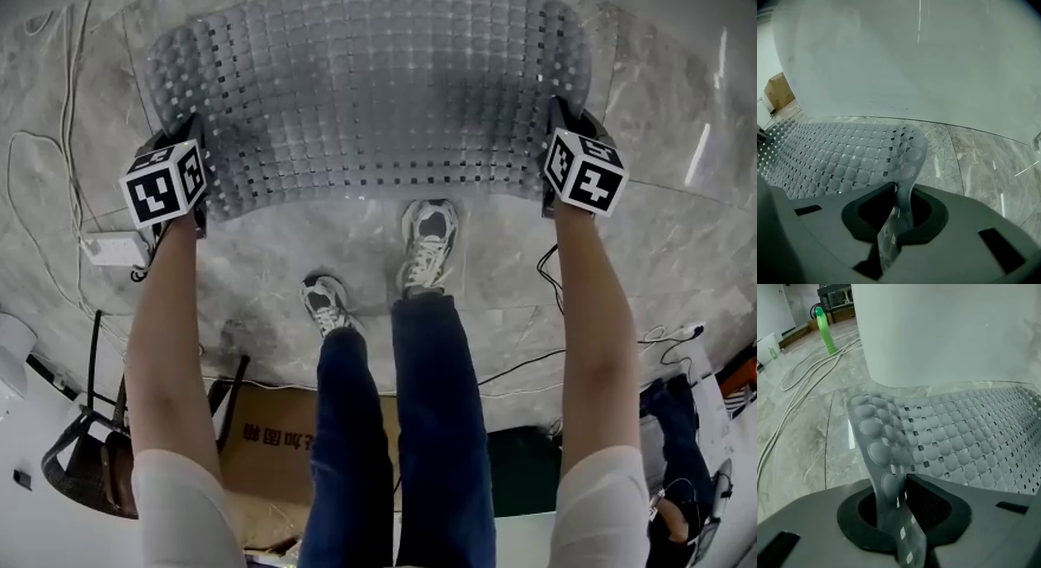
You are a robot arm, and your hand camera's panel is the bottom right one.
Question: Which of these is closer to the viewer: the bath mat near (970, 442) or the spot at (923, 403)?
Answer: The bath mat near (970, 442)

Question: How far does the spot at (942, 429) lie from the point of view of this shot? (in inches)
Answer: 7.1 inches

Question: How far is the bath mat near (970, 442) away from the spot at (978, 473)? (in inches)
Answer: 2.3 inches

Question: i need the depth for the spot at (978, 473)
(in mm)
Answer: 137 millimeters

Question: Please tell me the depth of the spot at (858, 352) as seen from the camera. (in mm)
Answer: 370 millimeters

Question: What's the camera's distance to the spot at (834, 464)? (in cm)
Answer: 16.0 centimeters

